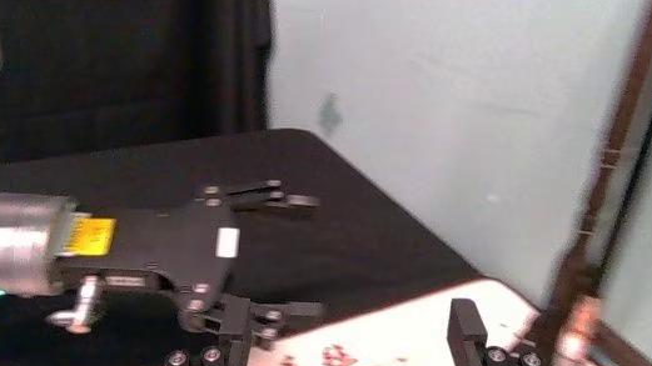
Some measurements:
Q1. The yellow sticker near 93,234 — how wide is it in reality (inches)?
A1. 0.8 inches

